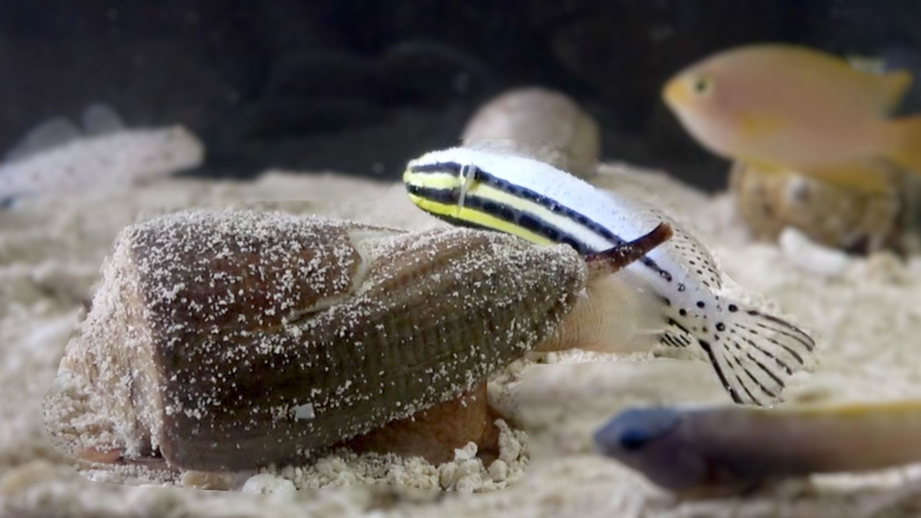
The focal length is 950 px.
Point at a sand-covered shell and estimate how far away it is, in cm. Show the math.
Pixel: (297, 329)
Edge pixels: (61, 370), (584, 281)
Span in pixels = √((584 − 61)² + (370 − 281)²) = 531 px
Actual span ≈ 6.4 cm
Distance from the camera = focal length × actual span ÷ span in pixels = 950 × 6.4 ÷ 531 = 11.5 cm
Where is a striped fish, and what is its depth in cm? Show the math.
Pixel: (608, 225)
Edge pixels: (428, 153), (812, 369)
Span in pixels = √((812 − 428)² + (369 − 153)²) = 441 px
Actual span ≈ 5.8 cm
Distance from the camera = focal length × actual span ÷ span in pixels = 950 × 5.8 ÷ 441 = 12.5 cm
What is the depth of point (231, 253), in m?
0.11
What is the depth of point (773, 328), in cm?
12.2
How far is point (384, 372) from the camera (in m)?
0.11
